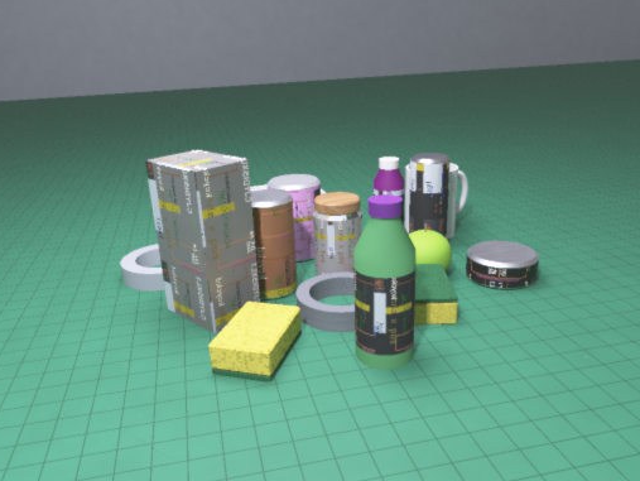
What margin of depth does the can seen at x=429, y=192 have over the box seen at x=205, y=235 in millimeters? Roughly is fine. Answer in a sentence.
Answer: The extra depth of the can seen at x=429, y=192 over the box seen at x=205, y=235 is 197 millimeters.
How far does the camera sit from point x=154, y=294 in millimeters? Roughly is fine. Answer in a sentence.
Answer: The estimated depth of point x=154, y=294 from the camera is 702 millimeters.
Give me the range from the camera to point x=294, y=283. (in millimeters) Roughly is fine. Answer in a sentence.
Answer: From where the picture was taken, point x=294, y=283 is about 686 millimeters away.
Looking at this photo, is point x=585, y=100 farther from the camera than point x=269, y=274?
Answer: Yes.
How far into the scene is the jar seen at x=336, y=231, counting from the camera in millimeters? Roughly is fine. Answer in a sentence.
Answer: In camera coordinates, the jar seen at x=336, y=231 has a depth of 688 millimeters.
I need the actual distance from the box seen at x=205, y=235 to the can seen at x=429, y=192, not the on-screen one. (in millimeters) Roughly is fine. Answer in a sentence.
Answer: The vector from the box seen at x=205, y=235 to the can seen at x=429, y=192 has a length of 334 millimeters.
Please give distance of the jar seen at x=336, y=231 from point x=294, y=283. (in millimeters) Roughly is fine. Answer in a sentence.
Answer: The vector from the jar seen at x=336, y=231 to point x=294, y=283 has a length of 81 millimeters.
